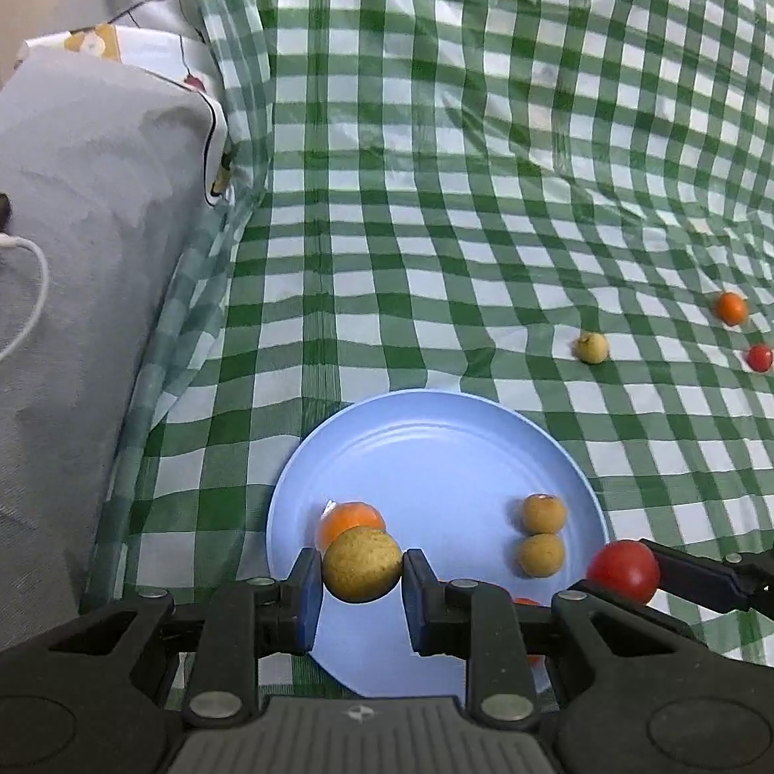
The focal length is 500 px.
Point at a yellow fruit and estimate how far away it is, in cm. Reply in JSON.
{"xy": [361, 562], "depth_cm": 13.8}
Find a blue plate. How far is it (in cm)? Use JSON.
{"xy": [450, 466], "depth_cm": 30.2}
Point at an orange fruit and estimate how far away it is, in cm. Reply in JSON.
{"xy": [731, 309], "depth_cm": 41.8}
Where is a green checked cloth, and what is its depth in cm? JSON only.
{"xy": [469, 183], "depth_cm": 48.6}
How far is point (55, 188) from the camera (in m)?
0.215
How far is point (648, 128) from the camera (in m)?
0.469
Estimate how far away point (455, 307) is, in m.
0.390
